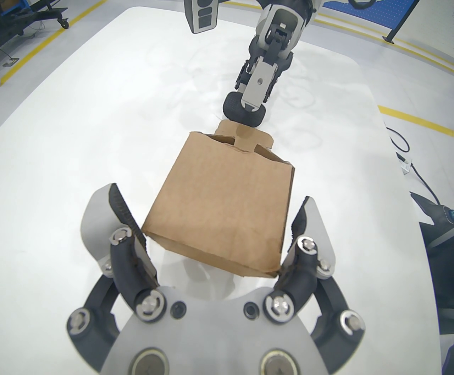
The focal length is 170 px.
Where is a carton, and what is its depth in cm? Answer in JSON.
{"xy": [227, 203], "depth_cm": 10.0}
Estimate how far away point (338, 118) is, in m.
0.283
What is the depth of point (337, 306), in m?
0.069
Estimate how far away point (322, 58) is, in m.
0.374
